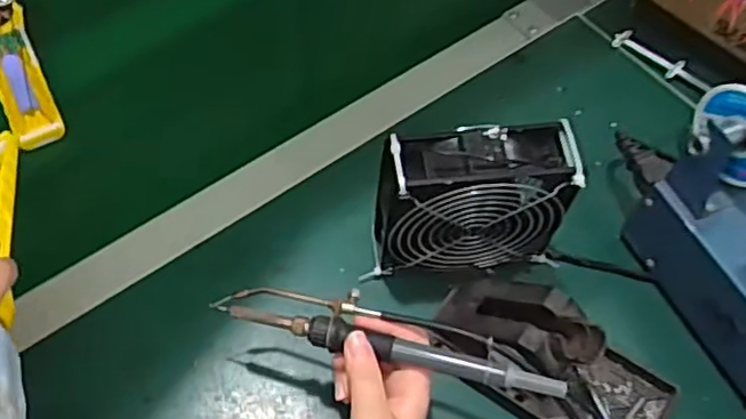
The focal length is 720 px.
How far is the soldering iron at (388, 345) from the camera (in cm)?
43.6
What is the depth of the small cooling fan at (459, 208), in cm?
49.7
